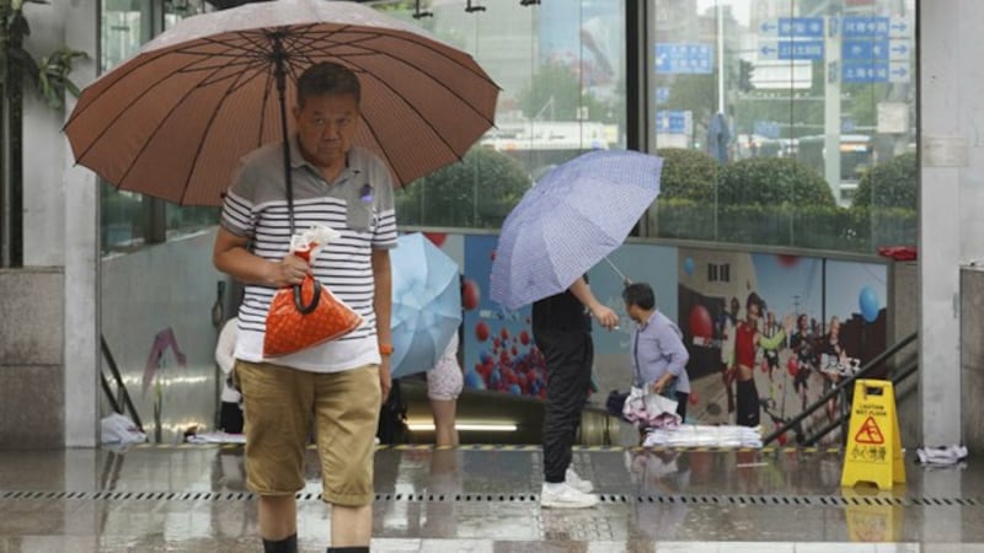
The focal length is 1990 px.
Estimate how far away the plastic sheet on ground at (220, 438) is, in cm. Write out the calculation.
Edges: (187, 437), (245, 437)
Real size ~ 34.4 cm
Size in pixels = 245 - 187 = 58 px
Distance from the camera = focal length * real size / size in pixels = 1990 * 34.4 / 58 = 1180.3 cm
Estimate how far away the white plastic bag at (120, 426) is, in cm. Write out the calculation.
Edges: (100, 435), (146, 435)
Real size ~ 25.2 cm
Size in pixels = 146 - 100 = 46 px
Distance from the camera = focal length * real size / size in pixels = 1990 * 25.2 / 46 = 1090.2 cm
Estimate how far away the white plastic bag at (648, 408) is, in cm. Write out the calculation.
Edges: (624, 400), (682, 421)
Real size ~ 37.7 cm
Size in pixels = sqrt((682 - 624)**2 + (421 - 400)**2) = 62 px
Distance from the camera = focal length * real size / size in pixels = 1990 * 37.7 / 62 = 1210.0 cm
